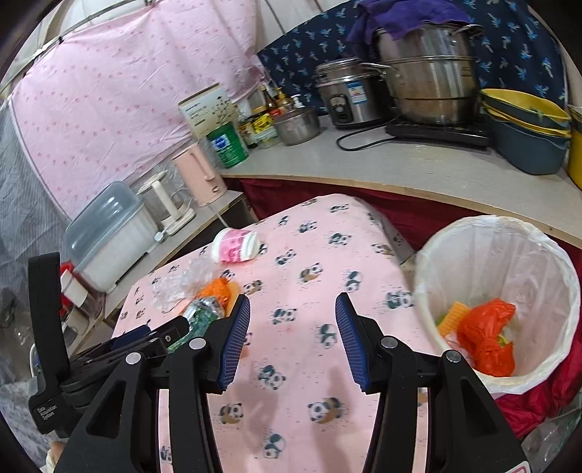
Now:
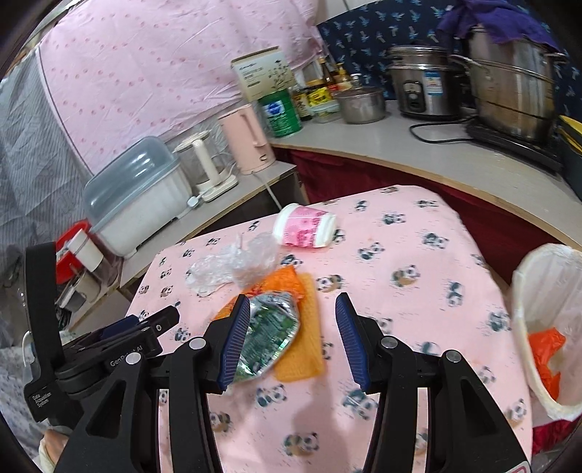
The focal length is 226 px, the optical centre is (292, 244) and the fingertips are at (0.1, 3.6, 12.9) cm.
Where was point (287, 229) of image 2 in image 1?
[221, 249]
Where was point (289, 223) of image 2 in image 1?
[222, 245]
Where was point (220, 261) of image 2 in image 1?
[174, 281]
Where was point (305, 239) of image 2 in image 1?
[234, 255]
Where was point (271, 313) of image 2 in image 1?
[203, 313]
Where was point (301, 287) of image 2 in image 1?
[227, 292]
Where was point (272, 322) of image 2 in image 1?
[204, 319]
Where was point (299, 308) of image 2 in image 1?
[224, 307]
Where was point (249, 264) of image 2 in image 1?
[191, 280]
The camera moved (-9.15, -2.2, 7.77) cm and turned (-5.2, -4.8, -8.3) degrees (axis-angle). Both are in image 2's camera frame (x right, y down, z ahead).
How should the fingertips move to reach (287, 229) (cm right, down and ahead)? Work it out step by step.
Match in image 1: (221, 249)
Lens distortion: too large to triangulate
Estimated depth ≈ 35.5 cm
Right of the camera = (x - centre x) · depth / focal length = (287 - 292) · 35.5 / 226 = -0.8 cm
Down from the camera = (y - centre y) · depth / focal length = (229 - 244) · 35.5 / 226 = -2.4 cm
From the fingertips = (right, down, depth) - fingertips = (-0.8, -2.4, 35.5) - (0.1, 3.6, 12.9) = (-0.9, -6.0, 22.6) cm
Would the fingertips close on that exact spot? no
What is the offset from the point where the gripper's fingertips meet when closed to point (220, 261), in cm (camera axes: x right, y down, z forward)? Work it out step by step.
Match in image 1: (174, 281)
Lens distortion: too large to triangulate
Estimated depth ≈ 33.6 cm
Right of the camera ≈ -11.1 cm
Down from the camera ≈ 2.5 cm
From the fingertips = (right, down, depth) - fingertips = (-11.1, 2.5, 33.6) - (0.1, 3.6, 12.9) = (-11.2, -1.1, 20.7) cm
Would the fingertips close on that exact spot? no
